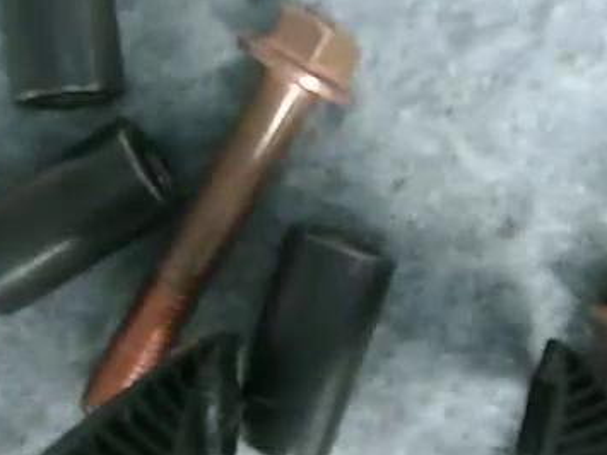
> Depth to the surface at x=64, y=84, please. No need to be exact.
It's 11 centimetres away.
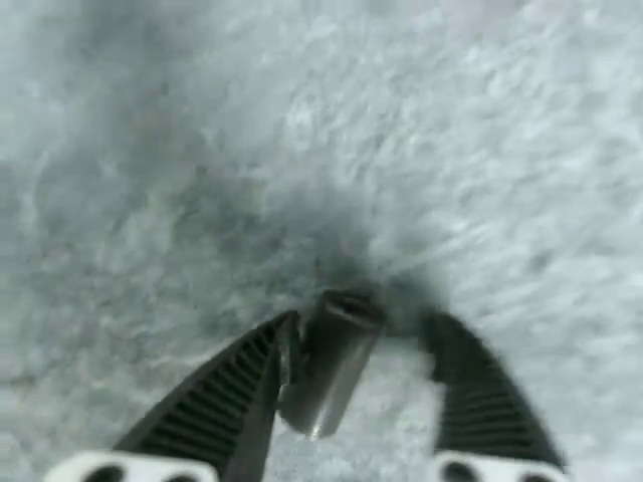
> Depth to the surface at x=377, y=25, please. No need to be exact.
It's 11 centimetres away.
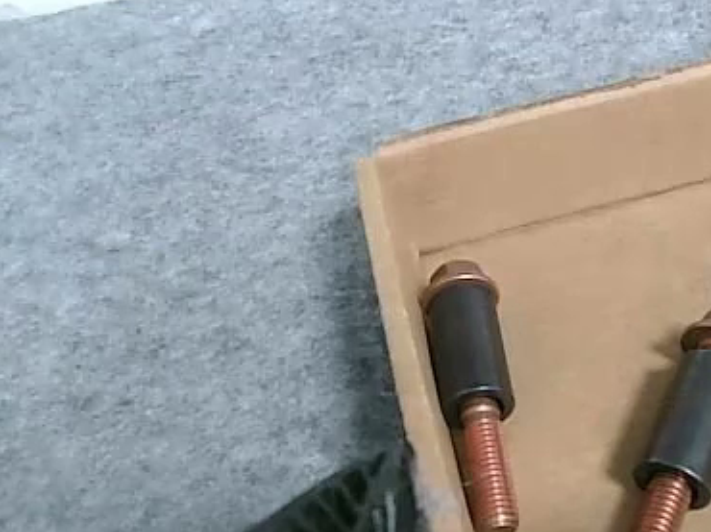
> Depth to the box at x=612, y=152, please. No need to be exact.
It's 24 centimetres away.
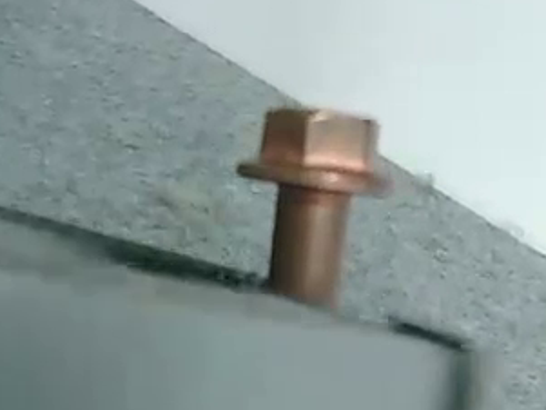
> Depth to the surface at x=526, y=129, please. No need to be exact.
It's 47 centimetres away.
